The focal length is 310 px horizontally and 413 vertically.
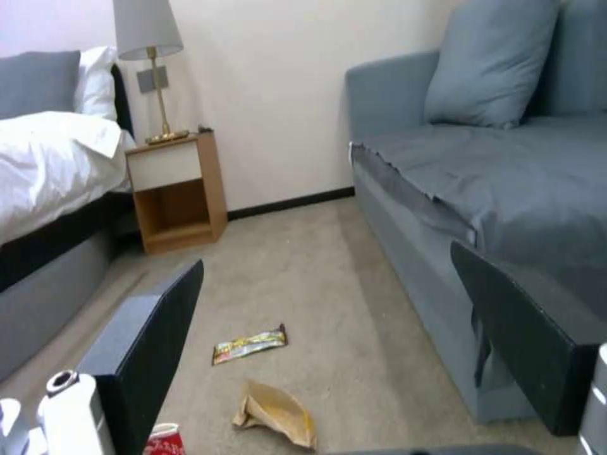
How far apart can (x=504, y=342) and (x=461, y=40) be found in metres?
1.523

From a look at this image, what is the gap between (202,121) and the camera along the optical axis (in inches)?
74.40

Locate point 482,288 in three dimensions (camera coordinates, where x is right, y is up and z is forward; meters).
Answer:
(0.065, -0.018, 0.113)

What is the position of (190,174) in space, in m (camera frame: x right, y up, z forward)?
(-0.588, 0.192, 1.616)

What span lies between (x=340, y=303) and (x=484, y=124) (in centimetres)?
73.7

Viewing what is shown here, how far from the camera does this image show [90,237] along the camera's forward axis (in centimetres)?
141.2

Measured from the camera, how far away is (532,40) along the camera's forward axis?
1048 millimetres

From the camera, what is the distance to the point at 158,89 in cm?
167.8

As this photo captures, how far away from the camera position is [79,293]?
1.271m

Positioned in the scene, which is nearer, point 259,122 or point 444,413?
point 444,413

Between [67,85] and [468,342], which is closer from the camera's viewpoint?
[468,342]

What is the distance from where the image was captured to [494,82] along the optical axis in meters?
1.110

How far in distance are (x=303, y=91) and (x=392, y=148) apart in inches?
37.29

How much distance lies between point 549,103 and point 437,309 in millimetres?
895

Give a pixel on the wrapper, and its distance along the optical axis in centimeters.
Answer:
(250,345), 87.8 centimeters

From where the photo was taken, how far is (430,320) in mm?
672

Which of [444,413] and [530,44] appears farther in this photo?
[530,44]

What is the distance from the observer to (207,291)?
122.5 cm
